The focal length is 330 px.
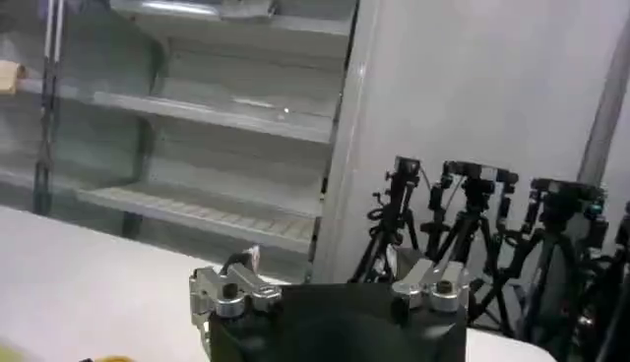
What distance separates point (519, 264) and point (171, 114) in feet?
4.534

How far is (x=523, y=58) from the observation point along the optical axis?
1433 millimetres

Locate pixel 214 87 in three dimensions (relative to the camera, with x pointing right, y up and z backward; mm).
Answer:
(-480, 458, -1488)

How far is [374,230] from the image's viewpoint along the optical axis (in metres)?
1.092

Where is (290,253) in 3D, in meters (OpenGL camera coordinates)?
(-0.124, -0.292, -1.443)

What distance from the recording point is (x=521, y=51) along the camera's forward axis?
4.691 feet

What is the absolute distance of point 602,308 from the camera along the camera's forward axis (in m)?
1.008

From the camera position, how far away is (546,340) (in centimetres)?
102.8

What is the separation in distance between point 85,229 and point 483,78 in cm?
157.7

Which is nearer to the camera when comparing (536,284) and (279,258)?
(536,284)

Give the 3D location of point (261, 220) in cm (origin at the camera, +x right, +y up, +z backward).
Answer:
(-21.7, -12.7, -123.4)

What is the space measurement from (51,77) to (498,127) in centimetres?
175.9

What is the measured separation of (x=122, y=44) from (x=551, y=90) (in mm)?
1854

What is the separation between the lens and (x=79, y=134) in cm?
120.2

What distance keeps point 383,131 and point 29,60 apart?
4.721ft

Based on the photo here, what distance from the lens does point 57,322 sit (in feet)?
1.283

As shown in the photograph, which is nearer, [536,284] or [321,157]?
[536,284]

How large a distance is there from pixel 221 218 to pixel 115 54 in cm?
80.7

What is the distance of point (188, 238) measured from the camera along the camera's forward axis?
1.519 metres

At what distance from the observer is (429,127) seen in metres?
1.517

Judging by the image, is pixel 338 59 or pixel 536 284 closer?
pixel 536 284

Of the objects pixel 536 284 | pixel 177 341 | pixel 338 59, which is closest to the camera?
pixel 177 341

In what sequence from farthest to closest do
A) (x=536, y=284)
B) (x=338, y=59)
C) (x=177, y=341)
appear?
1. (x=338, y=59)
2. (x=536, y=284)
3. (x=177, y=341)
